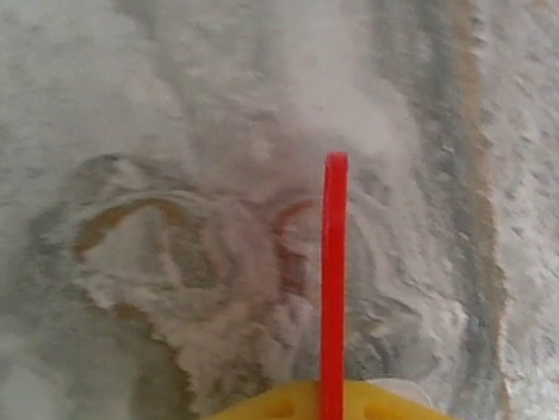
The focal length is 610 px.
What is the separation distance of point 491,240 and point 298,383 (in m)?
0.042

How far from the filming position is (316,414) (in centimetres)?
8.0

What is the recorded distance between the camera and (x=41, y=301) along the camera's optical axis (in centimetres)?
8.1

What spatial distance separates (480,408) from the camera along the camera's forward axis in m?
0.118

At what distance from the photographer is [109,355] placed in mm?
87

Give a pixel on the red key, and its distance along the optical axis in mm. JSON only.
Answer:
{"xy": [336, 284], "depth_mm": 64}

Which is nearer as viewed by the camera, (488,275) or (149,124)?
(149,124)

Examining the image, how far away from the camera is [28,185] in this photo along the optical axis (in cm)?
7.5

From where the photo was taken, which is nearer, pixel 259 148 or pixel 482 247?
pixel 259 148

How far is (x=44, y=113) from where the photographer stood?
0.240ft

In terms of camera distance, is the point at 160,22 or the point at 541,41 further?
the point at 541,41

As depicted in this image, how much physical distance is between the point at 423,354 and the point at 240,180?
4.9 cm

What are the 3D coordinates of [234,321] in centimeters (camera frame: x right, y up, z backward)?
(-0.7, -1.7, -9.2)

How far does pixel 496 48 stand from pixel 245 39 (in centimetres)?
4.1

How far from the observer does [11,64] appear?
70mm

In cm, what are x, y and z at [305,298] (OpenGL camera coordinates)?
(0.4, -1.4, -9.5)

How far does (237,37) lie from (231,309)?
39mm

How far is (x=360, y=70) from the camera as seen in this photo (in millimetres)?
85
